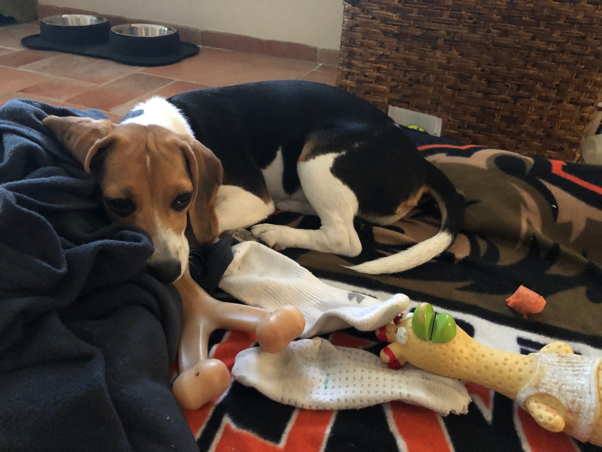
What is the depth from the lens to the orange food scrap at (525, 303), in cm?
44.3
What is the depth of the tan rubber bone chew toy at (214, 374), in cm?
35.5
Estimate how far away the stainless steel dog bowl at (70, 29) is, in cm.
112.9
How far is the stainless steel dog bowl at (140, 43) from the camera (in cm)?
107.4
